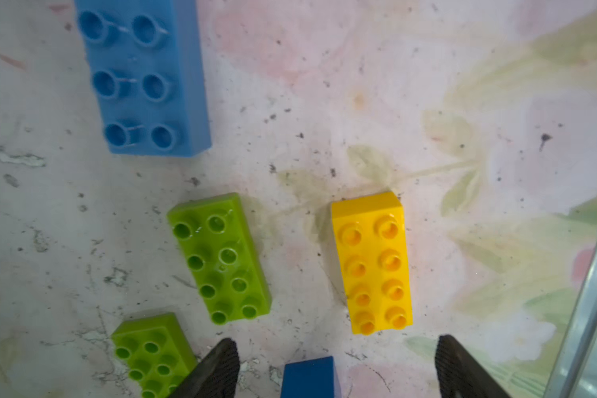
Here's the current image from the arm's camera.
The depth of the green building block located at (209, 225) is 121 millimeters.
